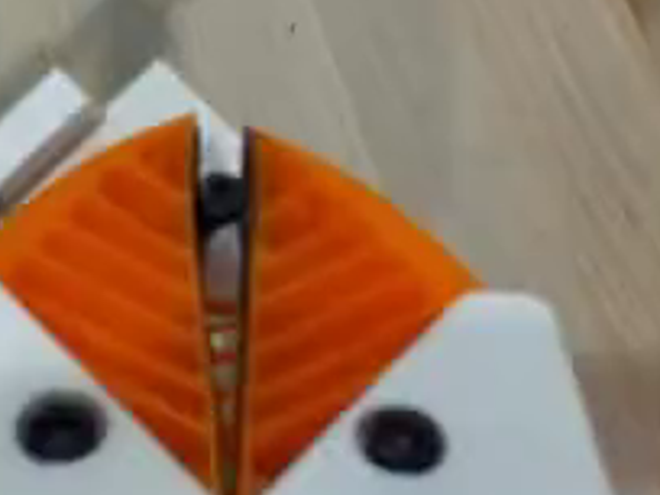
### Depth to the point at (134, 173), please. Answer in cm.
16.2

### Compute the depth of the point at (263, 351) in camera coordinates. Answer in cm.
13.7

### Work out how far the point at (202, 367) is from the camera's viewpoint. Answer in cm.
13.4

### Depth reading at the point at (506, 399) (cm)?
13.1

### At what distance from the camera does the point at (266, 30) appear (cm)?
37.4

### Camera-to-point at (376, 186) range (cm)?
36.8

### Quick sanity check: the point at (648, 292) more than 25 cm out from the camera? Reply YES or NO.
YES.

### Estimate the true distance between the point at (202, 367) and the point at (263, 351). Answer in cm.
0.8

